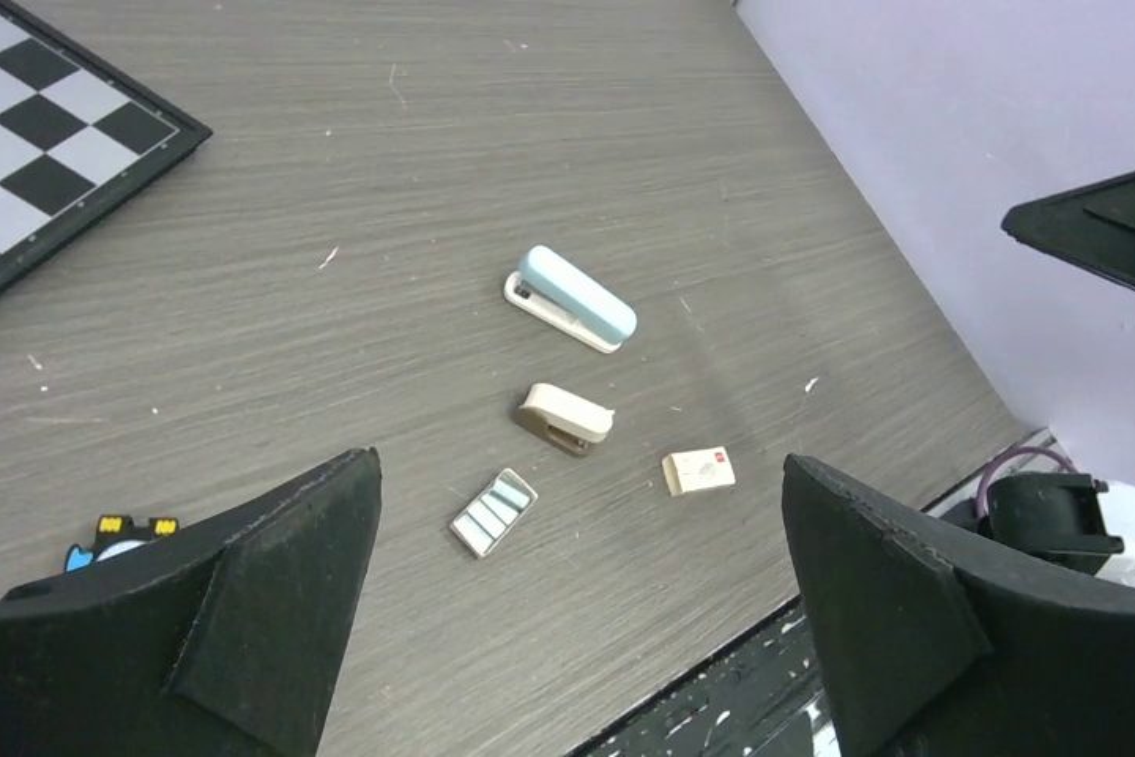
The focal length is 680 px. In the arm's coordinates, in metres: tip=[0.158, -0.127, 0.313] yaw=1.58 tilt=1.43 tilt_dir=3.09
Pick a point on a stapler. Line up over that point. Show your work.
Stapler: at (550, 290)
Where the gripper would land: (359, 664)
Gap right in the image ≈ 0.090 m
Gap up in the image ≈ 0.267 m
Image right, in the arm's axes = (cos(yaw), sin(yaw)) = (cos(1.58), sin(1.58)) = (-0.009, 1.000)
Image up, in the arm's axes = (-sin(yaw), cos(yaw)) = (-1.000, -0.009)
Move = gap right × image right + gap up × image up = 0.090 × (-0.009, 1.000) + 0.267 × (-1.000, -0.009) = (-0.268, 0.088) m
Goal = tip + move = (0.158, -0.127) + (-0.268, 0.088) = (-0.110, -0.039) m
Length of the move = √((-0.268)² + 0.088²) = 0.282 m
Lined up before the move (within 0.02 m)? 0.282 ≥ 0.02, so no
